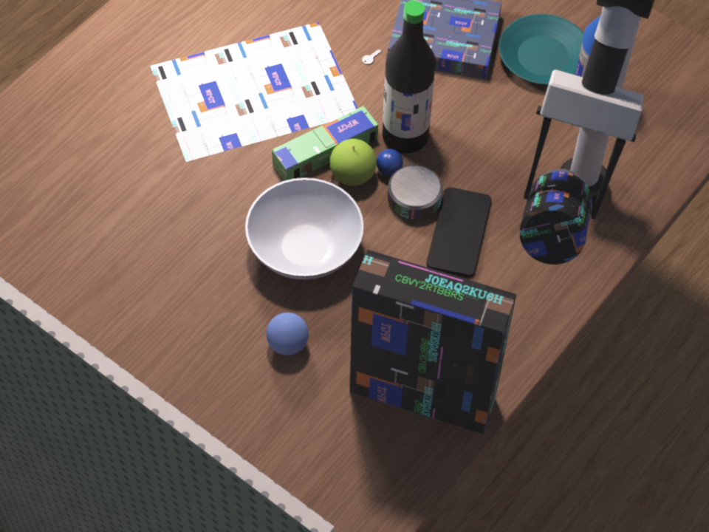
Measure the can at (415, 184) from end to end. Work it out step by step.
Real size ≈ 8.8 cm
Opposite edges: (415, 165), (415, 219)
Size in the image = 219 - 165 = 54 px
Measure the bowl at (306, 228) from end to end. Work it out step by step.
Real size ≈ 17.8 cm
Opposite edges: (246, 228), (362, 228)
Size in the image = 362 - 246 = 116 px
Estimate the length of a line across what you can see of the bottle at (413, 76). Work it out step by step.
Real size ≈ 7.4 cm
Opposite edges: (385, 75), (433, 77)
Size in the image = sqrt((433 - 385)^2 + (77 - 75)^2) = 48 px
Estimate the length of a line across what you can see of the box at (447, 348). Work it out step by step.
Real size ≈ 20.9 cm
Opposite edges: (351, 319), (501, 364)
Size in the image = sqrt((501 - 351)^2 + (364 - 319)^2) = 157 px
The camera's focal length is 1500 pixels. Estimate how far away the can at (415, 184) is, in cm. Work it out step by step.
Distance from the camera = focal length * real size / size in the image = 1500 * 8.8 / 54 = 244.4 cm
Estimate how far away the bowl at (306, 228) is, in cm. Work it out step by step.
Distance from the camera = focal length * real size / size in the image = 1500 * 17.8 / 116 = 230.2 cm
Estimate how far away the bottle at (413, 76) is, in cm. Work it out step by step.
Distance from the camera = focal length * real size / size in the image = 1500 * 7.4 / 48 = 231.2 cm
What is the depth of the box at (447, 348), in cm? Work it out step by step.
Distance from the camera = focal length * real size / size in the image = 1500 * 20.9 / 157 = 199.7 cm
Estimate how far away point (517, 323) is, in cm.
224.9
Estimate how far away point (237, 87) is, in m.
2.485
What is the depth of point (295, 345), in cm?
217.3
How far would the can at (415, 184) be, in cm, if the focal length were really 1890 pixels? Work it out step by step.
Distance from the camera = focal length * real size / size in the image = 1890 * 8.8 / 54 = 308.0 cm
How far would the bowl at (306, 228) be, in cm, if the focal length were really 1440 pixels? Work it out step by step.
Distance from the camera = focal length * real size / size in the image = 1440 * 17.8 / 116 = 221.0 cm
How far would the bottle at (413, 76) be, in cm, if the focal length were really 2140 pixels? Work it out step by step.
Distance from the camera = focal length * real size / size in the image = 2140 * 7.4 / 48 = 329.9 cm
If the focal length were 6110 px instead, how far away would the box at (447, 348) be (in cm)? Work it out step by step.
Distance from the camera = focal length * real size / size in the image = 6110 * 20.9 / 157 = 813.4 cm
